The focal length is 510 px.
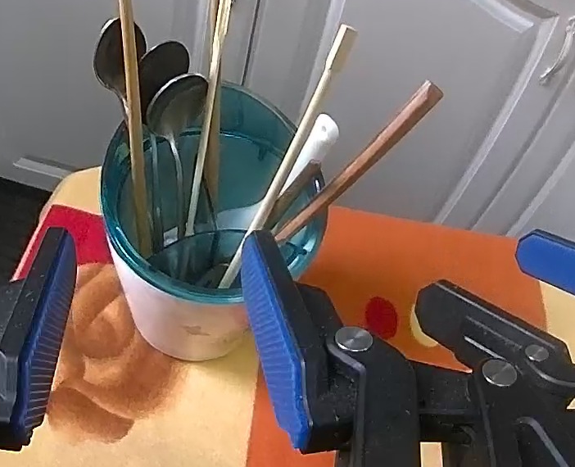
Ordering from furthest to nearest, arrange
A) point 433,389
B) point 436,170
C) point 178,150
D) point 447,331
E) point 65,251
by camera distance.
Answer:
point 436,170
point 178,150
point 447,331
point 65,251
point 433,389

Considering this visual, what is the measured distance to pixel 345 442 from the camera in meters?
0.079

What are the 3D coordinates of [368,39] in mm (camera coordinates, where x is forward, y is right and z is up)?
(599, 111, 235)

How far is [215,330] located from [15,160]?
758 mm

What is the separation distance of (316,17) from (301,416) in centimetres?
57.9

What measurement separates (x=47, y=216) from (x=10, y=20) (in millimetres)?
418

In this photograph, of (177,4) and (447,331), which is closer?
(447,331)

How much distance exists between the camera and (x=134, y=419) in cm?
29.6

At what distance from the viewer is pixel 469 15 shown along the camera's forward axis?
0.560m

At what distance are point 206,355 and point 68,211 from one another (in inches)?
6.42

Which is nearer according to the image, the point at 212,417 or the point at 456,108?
the point at 212,417

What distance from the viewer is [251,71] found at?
64.9cm

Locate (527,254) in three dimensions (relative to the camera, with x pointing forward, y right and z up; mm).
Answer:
(194, 100, -13)

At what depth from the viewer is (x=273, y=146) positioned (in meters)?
0.295

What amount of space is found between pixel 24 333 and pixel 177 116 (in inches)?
8.02

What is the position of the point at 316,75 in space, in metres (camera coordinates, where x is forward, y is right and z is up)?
(0.650, 0.043, 0.205)

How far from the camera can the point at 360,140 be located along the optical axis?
0.733 m

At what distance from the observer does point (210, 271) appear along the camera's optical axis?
30.0cm

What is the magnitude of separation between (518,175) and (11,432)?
2.726 ft

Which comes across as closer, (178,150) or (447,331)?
(447,331)

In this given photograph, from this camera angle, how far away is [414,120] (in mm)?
226

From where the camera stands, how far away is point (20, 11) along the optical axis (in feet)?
1.899

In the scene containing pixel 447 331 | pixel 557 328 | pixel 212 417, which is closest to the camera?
pixel 447 331
